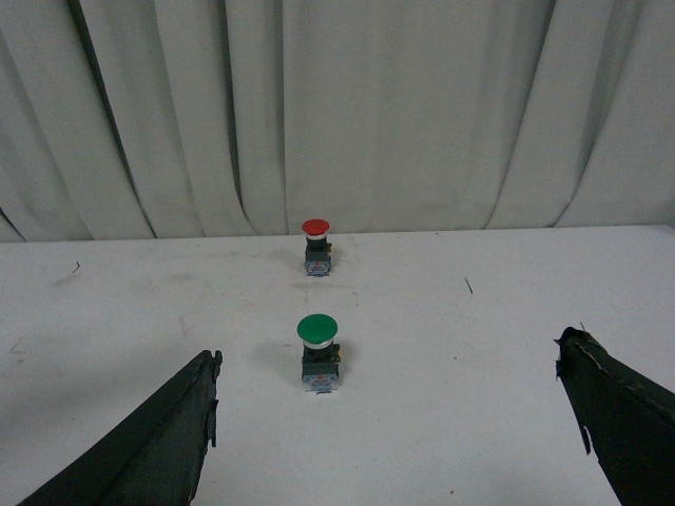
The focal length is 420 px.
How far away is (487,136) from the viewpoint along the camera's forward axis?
23.99 inches

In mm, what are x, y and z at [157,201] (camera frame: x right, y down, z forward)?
(-289, -90, 670)

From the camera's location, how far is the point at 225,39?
535 millimetres

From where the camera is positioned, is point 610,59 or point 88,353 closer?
point 88,353

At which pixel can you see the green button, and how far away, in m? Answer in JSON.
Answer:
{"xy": [317, 352], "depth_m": 0.392}

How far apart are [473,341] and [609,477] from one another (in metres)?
0.410

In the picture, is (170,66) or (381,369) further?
(170,66)

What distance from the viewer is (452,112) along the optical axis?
1.908ft

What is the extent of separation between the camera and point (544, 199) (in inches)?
26.36

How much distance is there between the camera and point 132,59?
542mm

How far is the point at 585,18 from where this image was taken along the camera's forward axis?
0.509 meters

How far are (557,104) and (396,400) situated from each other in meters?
0.454

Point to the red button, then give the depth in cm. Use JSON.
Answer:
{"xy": [315, 246], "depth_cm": 58.4}

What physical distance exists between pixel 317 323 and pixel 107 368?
0.826 feet

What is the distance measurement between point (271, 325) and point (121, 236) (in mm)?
373

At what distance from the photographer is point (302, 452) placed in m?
0.366

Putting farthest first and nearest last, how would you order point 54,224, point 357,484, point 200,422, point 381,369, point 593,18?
1. point 54,224
2. point 593,18
3. point 381,369
4. point 357,484
5. point 200,422

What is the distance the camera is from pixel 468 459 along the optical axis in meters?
0.356

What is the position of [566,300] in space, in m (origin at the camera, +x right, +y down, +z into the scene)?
(0.297, 0.056, 0.543)
